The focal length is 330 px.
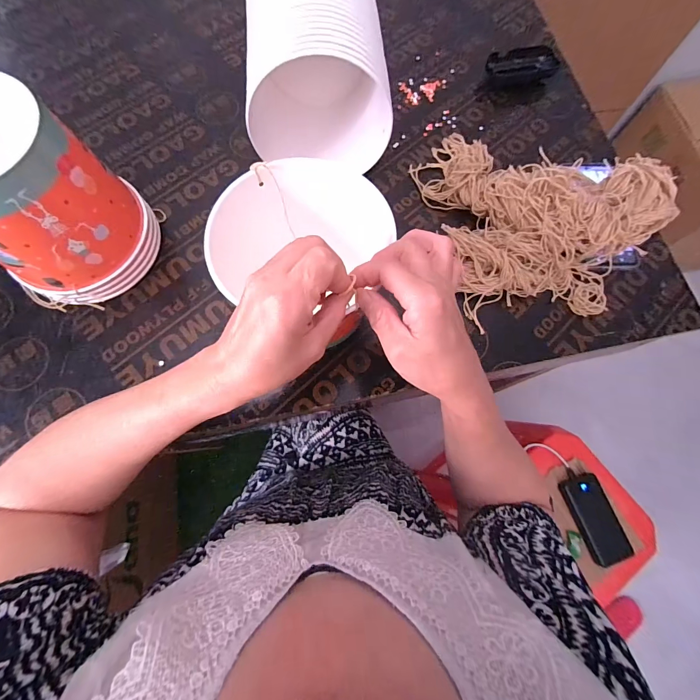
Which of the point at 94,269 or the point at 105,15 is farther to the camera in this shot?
the point at 105,15

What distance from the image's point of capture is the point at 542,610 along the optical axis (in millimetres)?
217

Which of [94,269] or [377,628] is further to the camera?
[94,269]

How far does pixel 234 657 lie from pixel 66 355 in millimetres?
379

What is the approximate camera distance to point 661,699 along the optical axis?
1.11m

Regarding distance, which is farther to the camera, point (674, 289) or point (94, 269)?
point (674, 289)

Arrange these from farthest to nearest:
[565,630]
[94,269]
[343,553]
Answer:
[94,269] → [343,553] → [565,630]

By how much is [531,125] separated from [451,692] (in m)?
0.68

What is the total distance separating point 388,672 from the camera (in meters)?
0.19

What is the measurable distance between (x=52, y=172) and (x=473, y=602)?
478mm

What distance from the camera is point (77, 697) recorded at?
16.6 centimetres

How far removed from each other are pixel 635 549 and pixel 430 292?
76.9 cm

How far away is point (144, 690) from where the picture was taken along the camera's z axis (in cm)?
16.9

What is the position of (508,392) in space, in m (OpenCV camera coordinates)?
(0.764, 0.205, 1.607)

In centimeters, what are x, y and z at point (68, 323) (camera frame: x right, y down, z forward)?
(-34.0, -3.2, 40.4)

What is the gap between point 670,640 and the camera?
3.596 ft

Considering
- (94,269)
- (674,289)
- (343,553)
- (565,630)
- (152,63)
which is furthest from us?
(152,63)

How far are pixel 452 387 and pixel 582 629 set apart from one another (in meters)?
0.16

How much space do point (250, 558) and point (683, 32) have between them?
1613 mm

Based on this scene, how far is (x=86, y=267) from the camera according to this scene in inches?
14.19

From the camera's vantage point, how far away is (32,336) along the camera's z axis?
0.40 meters

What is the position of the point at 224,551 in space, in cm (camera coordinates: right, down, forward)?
(-9.9, 15.9, 26.4)

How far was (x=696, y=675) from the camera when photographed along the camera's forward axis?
1.05 meters
